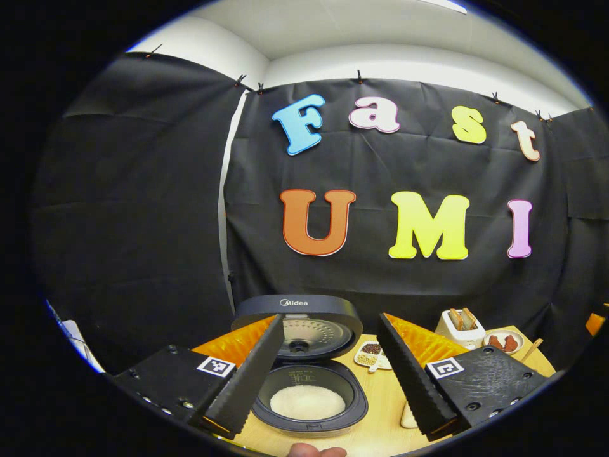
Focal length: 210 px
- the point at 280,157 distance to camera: 85 cm
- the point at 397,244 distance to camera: 71 cm
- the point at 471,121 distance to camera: 57 cm
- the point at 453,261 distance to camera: 63 cm
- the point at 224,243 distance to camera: 92 cm
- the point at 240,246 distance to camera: 91 cm
